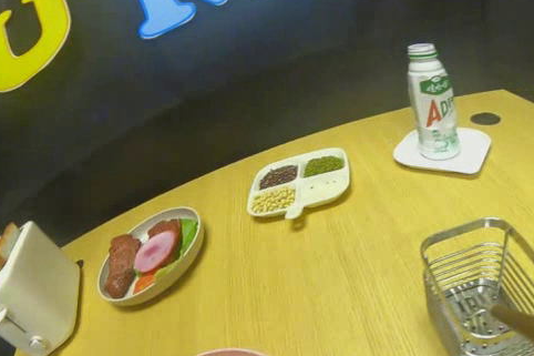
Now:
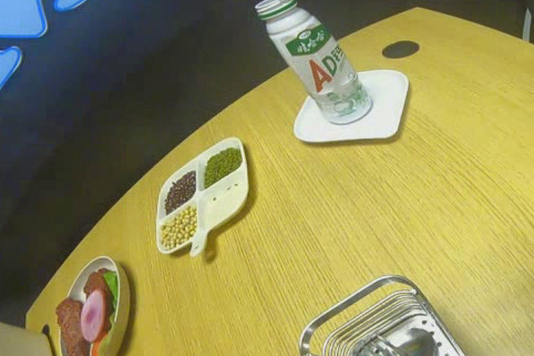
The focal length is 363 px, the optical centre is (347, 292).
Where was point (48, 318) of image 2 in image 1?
[89, 252]
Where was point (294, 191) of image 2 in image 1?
[385, 195]
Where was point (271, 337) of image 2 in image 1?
[347, 291]
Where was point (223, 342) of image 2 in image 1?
[294, 291]
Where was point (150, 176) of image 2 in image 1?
[246, 161]
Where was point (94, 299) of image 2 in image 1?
[161, 239]
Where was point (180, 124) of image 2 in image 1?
[288, 129]
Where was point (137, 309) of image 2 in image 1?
[205, 255]
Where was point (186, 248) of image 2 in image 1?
[278, 215]
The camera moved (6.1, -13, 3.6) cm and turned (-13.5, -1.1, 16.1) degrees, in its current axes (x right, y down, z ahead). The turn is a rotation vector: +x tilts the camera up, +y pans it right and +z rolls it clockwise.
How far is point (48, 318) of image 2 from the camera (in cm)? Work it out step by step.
Match in image 1: (89, 252)
Lens distortion: too large to triangulate
Depth by eye ~ 55.2 cm
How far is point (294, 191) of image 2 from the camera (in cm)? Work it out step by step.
Match in image 1: (385, 195)
Lens distortion: too large to triangulate
Depth by eye ~ 36.4 cm
